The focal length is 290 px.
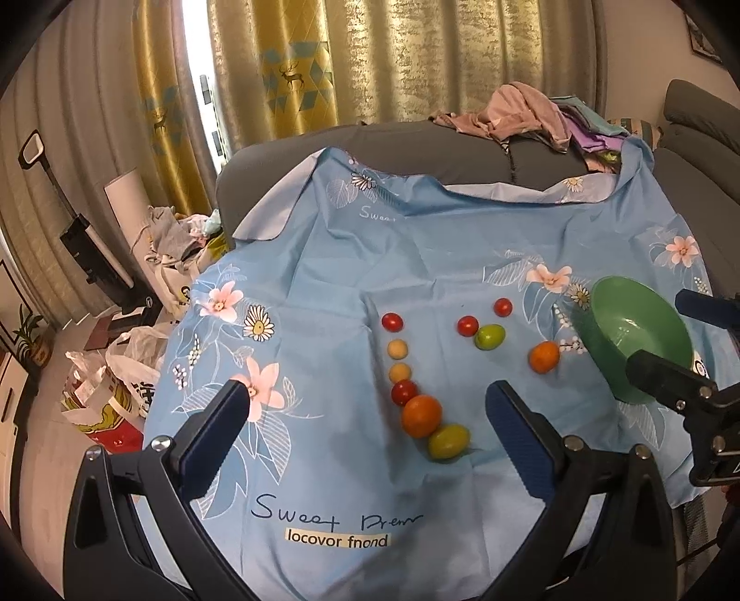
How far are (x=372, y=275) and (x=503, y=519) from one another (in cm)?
38.4

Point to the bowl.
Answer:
[615, 296]

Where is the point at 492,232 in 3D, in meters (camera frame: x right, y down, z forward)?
(0.265, -0.152, 0.563)

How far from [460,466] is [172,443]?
243 millimetres

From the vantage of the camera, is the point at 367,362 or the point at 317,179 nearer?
the point at 367,362

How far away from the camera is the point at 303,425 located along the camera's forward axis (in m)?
0.298

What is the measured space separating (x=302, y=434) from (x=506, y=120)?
0.809 meters

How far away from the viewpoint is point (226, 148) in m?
0.839

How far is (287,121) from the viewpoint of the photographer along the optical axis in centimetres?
85.8

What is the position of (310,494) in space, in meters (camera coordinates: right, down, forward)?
(-0.061, 0.195, 0.234)

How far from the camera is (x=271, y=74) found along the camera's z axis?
2.389 ft

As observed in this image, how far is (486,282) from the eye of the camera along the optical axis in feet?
1.395

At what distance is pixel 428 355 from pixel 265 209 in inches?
19.42

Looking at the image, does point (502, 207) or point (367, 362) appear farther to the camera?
point (502, 207)

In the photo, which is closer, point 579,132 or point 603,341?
point 603,341

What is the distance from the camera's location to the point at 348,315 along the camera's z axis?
38.4 cm

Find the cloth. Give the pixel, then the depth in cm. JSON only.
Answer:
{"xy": [323, 259], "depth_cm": 53.0}

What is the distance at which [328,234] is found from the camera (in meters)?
0.578

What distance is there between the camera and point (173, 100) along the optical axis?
63.5cm
